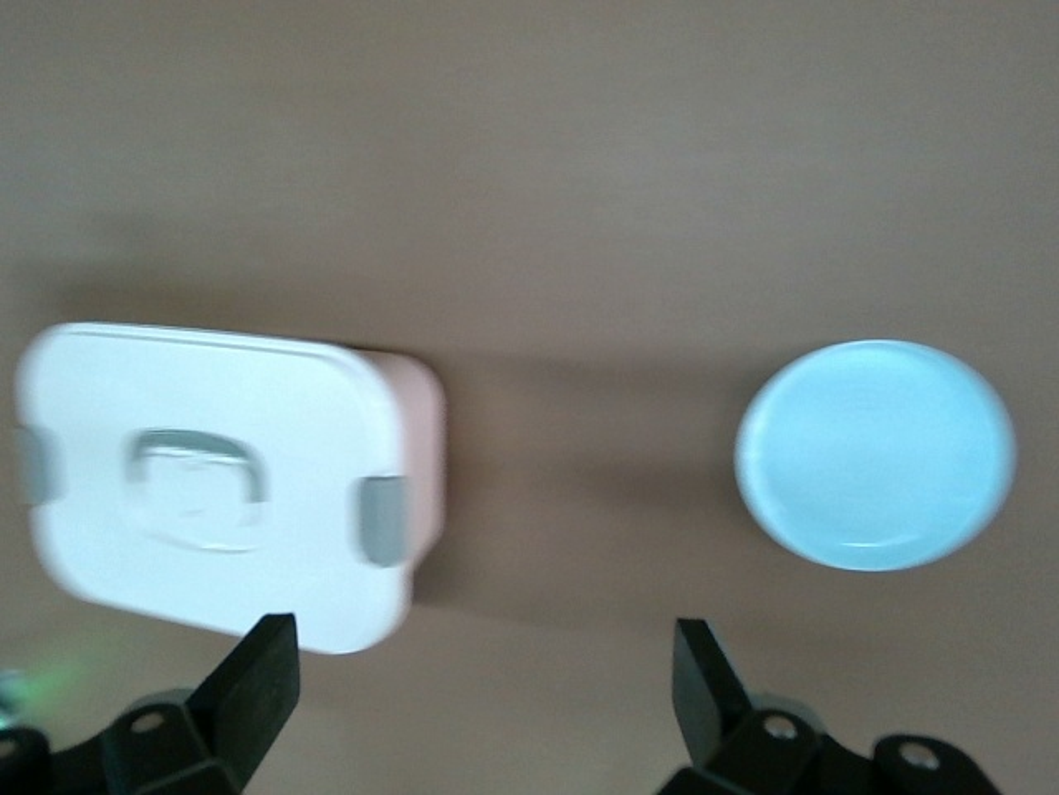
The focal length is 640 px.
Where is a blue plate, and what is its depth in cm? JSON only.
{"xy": [874, 454], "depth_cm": 49.8}
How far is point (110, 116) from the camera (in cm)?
62.0
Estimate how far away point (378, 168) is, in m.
0.560
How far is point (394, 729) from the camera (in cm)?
68.4
